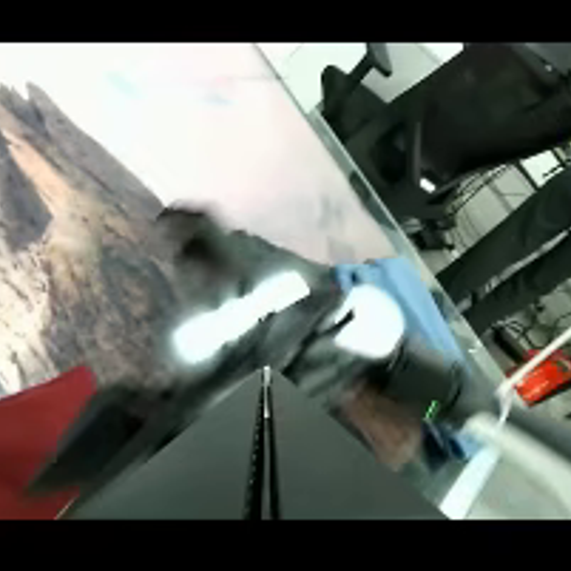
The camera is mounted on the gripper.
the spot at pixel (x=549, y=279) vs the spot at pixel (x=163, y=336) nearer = the spot at pixel (x=163, y=336)
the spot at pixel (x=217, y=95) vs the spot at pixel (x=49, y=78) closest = the spot at pixel (x=49, y=78)
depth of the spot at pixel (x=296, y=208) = 42.4 inches
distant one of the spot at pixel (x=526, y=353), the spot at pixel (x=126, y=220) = the spot at pixel (x=526, y=353)
